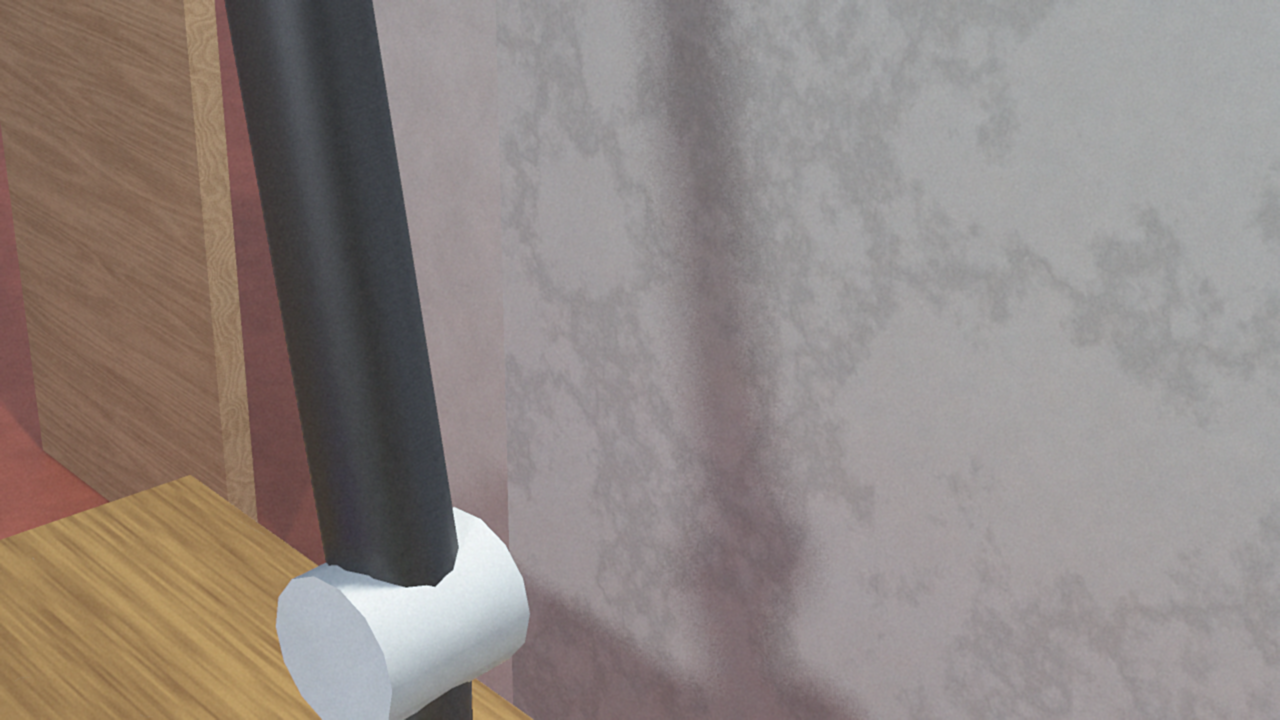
> How far off is pixel (380, 15) from whoever took this picture?
A. 0.48 m
B. 3.71 m
C. 1.87 m
D. 0.94 m
C
> Distance of pixel (435, 524) from camera < 0.3 m?
A. Yes
B. No
B
> Is the separation between pixel (258, 245) and the camera under 2 m?
A. No
B. Yes
A
> Please report the distance between the lens and pixel (392, 80).
A. 8.31 m
B. 1.89 m
C. 3.96 m
D. 17.44 m
B
> In this photo, does pixel (360, 11) lie less than 0.2 m from the point the shot was taken from?
A. No
B. Yes
A
